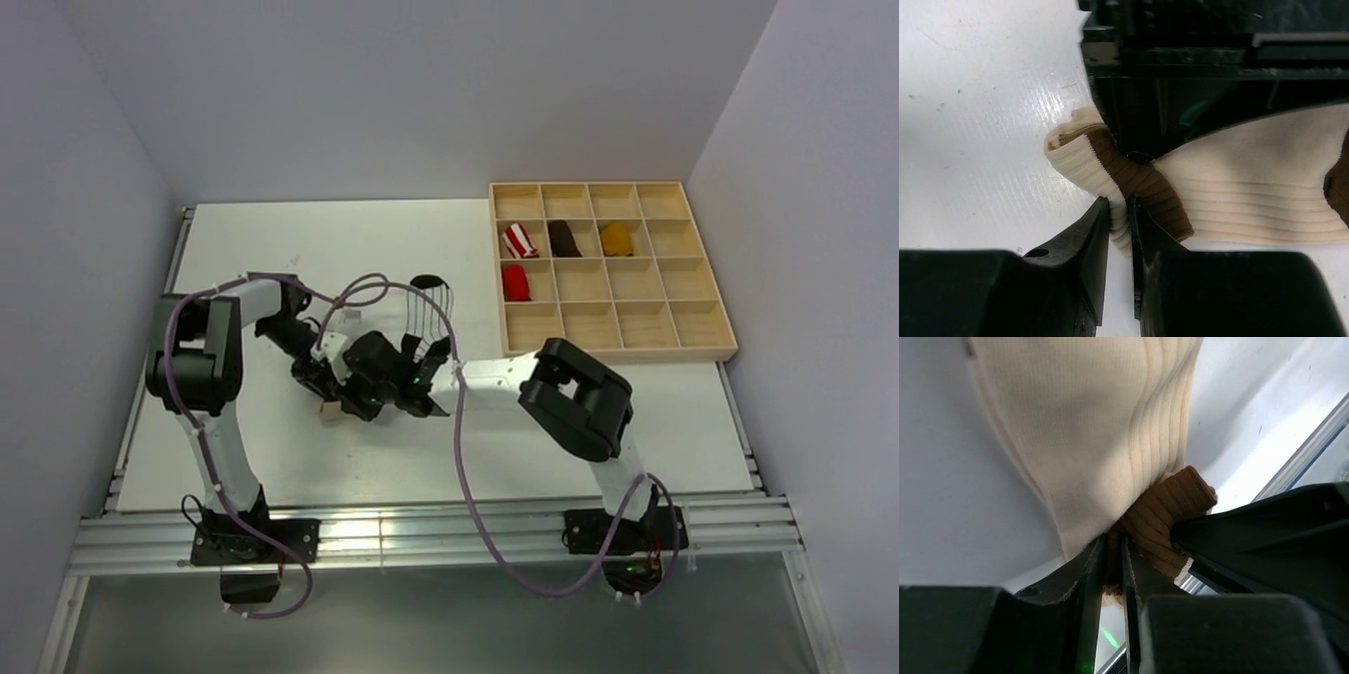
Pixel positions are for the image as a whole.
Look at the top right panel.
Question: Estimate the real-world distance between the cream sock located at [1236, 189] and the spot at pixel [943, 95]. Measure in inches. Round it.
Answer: Around 8 inches, point to point.

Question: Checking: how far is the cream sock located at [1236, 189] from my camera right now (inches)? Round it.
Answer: Roughly 6 inches.

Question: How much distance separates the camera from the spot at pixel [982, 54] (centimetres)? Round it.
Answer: Estimated at 18 centimetres.

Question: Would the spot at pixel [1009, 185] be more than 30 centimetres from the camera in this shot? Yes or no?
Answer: No.

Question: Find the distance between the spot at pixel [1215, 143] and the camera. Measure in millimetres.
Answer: It's 160 millimetres away.

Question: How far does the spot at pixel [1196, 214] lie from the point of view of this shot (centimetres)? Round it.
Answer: Around 16 centimetres.

